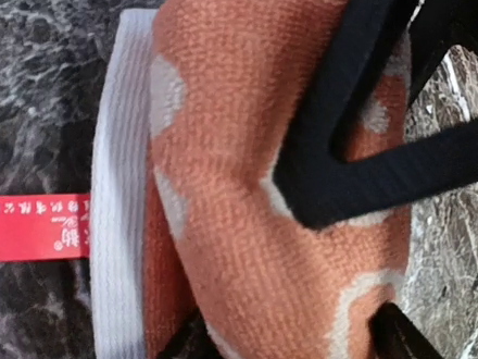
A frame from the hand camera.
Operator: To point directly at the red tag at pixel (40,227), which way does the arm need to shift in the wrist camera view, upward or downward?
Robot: up
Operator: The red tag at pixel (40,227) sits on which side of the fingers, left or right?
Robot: left
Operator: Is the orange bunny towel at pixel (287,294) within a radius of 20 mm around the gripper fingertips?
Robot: nope
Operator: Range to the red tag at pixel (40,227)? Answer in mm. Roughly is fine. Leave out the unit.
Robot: 78
